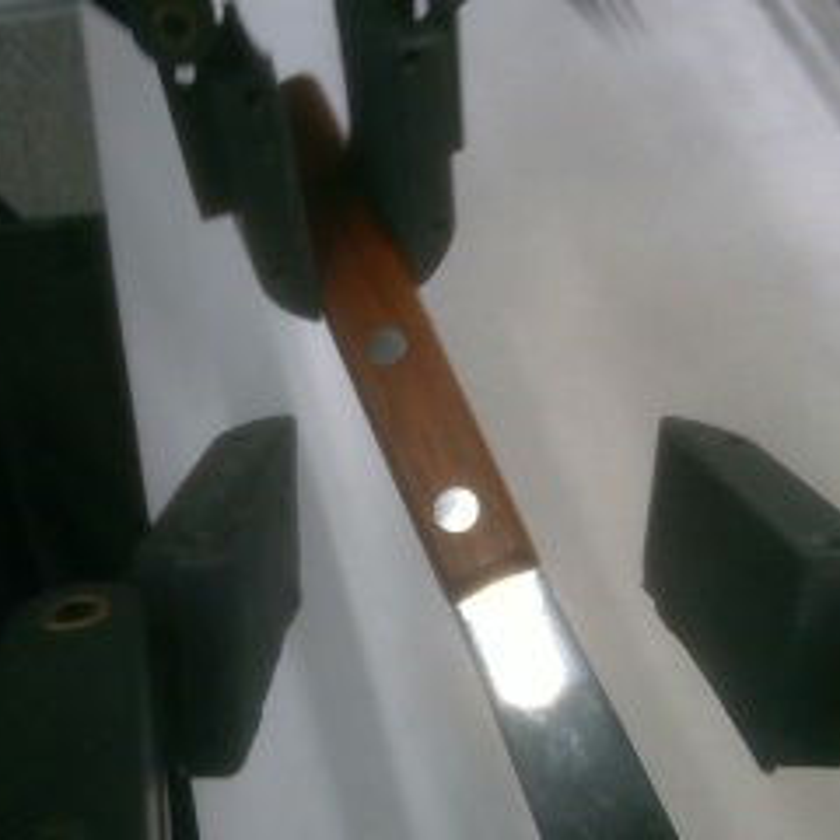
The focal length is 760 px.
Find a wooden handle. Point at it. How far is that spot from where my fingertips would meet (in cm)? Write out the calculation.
Where the fingertips would meet: pixel (465, 464), depth ≈ 11.2 cm
Wooden handle: pixel (474, 540), depth ≈ 9.5 cm
Forward = object depth − fingertip depth = 9.5 − 11.2 = -1.7 cm
Right of the fingertips ≈ 0.0 cm
Down from the fingertips ≈ 0.9 cm
Distance = √(forward² + right² + down²) = √((-1.7)² + 0.0² + 0.9²) = 1.9 cm
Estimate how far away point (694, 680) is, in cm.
15.8
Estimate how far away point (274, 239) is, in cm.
10.9
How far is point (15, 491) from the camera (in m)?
0.21
